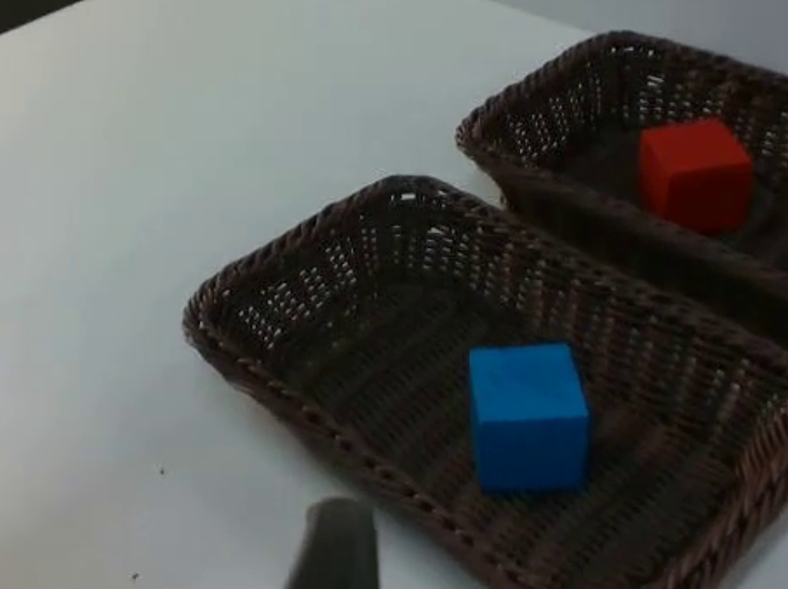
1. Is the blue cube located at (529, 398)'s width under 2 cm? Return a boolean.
false
